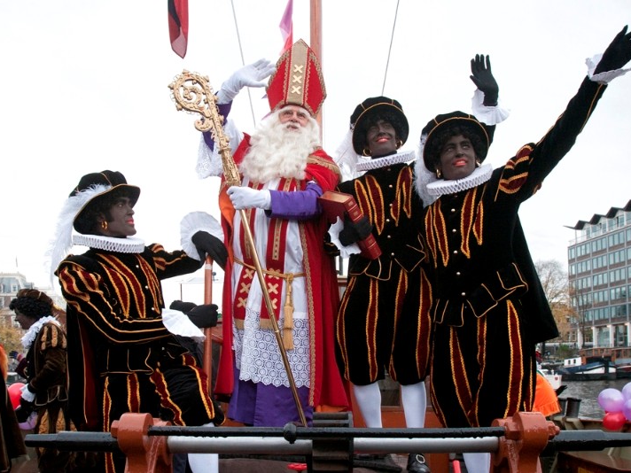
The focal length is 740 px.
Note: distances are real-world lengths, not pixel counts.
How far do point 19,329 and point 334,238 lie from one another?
47173mm

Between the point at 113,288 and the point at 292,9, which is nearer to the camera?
the point at 113,288

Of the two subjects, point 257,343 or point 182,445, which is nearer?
point 182,445

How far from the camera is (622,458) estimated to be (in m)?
6.17

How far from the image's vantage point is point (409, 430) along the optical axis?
59.5 inches

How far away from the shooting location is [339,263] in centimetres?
680

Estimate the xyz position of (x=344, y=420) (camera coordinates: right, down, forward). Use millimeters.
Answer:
(60, 384, 1541)

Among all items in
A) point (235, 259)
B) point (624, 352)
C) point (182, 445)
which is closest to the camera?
point (182, 445)

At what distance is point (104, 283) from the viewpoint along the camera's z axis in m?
3.57

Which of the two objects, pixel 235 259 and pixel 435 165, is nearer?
pixel 435 165

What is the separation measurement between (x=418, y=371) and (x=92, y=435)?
232cm

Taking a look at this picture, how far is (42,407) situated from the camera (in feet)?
19.3

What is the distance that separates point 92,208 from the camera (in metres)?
3.82

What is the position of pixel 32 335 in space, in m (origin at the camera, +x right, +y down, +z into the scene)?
(-2.35, 0.82, 6.11)

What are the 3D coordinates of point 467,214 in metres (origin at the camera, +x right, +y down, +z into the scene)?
(0.69, -0.10, 3.35)

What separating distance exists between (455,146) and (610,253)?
69041 millimetres

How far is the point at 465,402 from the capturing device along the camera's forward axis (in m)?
3.15

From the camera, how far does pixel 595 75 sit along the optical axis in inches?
117

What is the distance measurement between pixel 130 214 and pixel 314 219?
1.03 meters

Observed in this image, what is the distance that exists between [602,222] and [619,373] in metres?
34.0

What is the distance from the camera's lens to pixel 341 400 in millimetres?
4068

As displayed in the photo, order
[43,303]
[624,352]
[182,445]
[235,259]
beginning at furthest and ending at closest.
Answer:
[624,352], [43,303], [235,259], [182,445]

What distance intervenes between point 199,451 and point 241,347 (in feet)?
8.42
